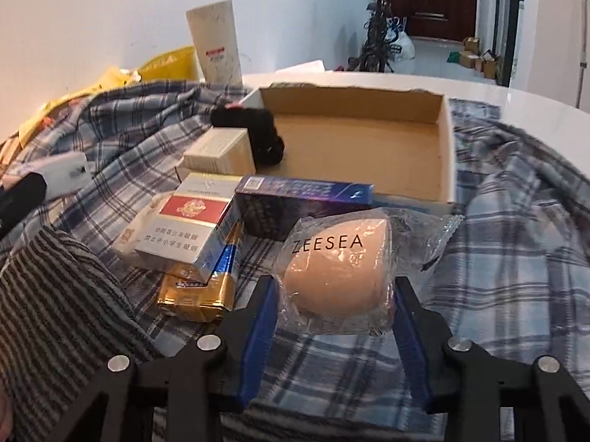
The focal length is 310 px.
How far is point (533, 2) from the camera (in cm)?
101.0
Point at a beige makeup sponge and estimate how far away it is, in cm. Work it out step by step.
Pixel: (337, 268)
Edge pixels: (287, 267), (388, 267)
Apparent size = 388 - 287 = 101 px
Real size ≈ 4.2 cm
Depth = focal length · real size / apparent size = 310 · 4.2 / 101 = 12.9 cm
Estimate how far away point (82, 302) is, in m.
0.160
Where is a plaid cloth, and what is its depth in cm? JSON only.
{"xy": [541, 271], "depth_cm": 18.9}
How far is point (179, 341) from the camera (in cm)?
18.1
